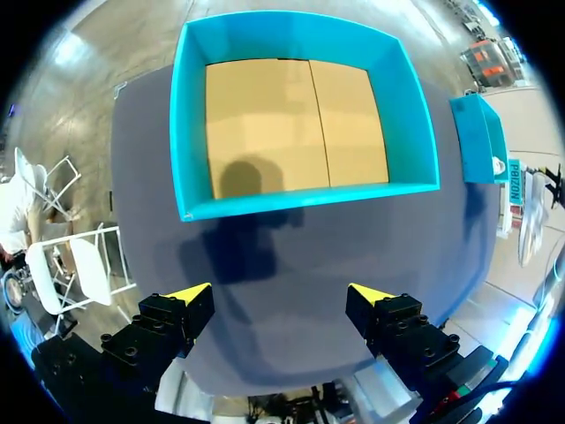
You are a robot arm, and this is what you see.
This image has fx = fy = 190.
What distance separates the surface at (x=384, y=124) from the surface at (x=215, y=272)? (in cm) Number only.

46.1

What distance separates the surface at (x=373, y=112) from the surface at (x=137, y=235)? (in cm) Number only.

56.4

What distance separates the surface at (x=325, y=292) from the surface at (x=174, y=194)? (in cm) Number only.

36.5

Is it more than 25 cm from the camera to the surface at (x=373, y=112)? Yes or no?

Yes.

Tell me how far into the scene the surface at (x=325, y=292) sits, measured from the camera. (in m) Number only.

0.375

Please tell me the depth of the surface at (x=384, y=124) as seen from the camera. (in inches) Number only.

12.6

